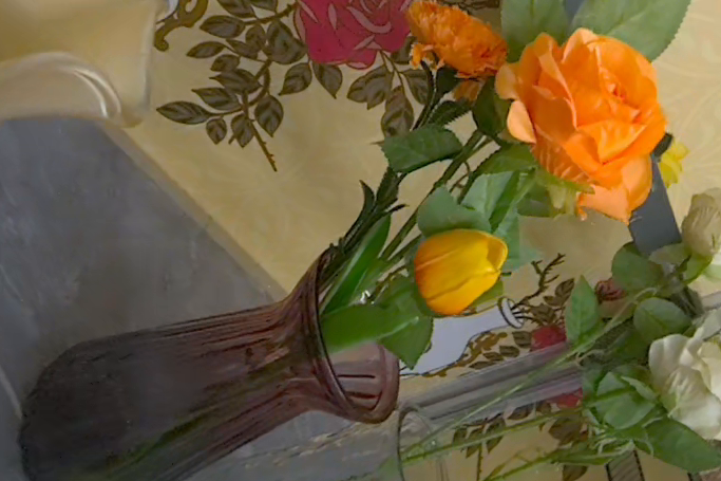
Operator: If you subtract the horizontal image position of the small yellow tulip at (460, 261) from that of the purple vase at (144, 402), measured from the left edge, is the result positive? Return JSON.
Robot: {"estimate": "no"}
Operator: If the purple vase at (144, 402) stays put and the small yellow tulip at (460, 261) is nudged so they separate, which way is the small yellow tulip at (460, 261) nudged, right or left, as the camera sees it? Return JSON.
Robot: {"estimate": "right"}
